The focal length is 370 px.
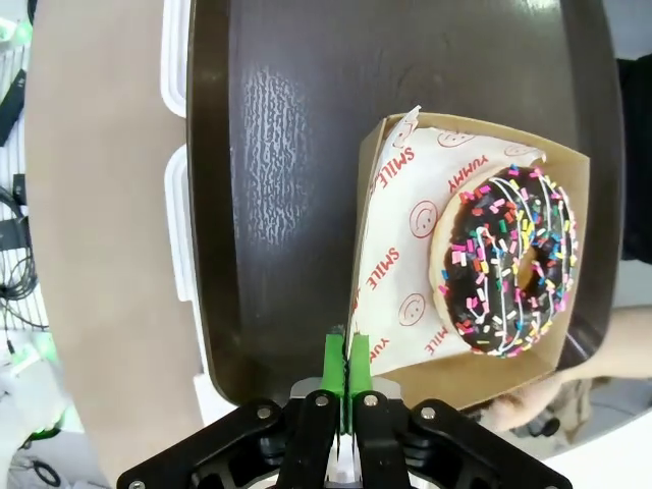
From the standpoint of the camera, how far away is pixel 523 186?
14.8cm

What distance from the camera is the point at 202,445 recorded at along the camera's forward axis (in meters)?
0.082

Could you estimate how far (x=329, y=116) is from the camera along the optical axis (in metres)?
0.219

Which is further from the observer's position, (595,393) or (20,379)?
(595,393)

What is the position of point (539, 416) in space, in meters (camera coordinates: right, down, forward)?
(0.700, 0.536, 0.988)

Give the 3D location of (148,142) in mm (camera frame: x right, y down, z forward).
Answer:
(-217, -135, 398)

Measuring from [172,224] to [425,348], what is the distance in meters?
0.320

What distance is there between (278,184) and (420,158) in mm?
98

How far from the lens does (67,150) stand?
0.390 metres

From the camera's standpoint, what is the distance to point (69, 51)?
0.361 m

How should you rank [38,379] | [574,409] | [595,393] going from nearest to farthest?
[38,379] < [574,409] < [595,393]

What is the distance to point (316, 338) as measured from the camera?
0.790 ft

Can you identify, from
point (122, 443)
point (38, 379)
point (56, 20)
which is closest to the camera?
point (56, 20)

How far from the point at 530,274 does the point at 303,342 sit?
5.81 inches

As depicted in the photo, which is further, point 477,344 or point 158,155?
point 158,155

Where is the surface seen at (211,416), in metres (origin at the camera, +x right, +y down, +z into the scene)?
(-0.157, 0.221, 0.449)

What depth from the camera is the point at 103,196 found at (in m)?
0.406

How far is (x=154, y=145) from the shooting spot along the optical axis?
0.399m

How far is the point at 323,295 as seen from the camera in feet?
0.778

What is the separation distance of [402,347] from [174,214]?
1.029 ft

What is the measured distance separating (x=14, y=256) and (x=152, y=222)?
42.7cm

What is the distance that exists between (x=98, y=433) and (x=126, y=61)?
56.1 cm

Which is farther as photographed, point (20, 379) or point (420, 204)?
point (20, 379)
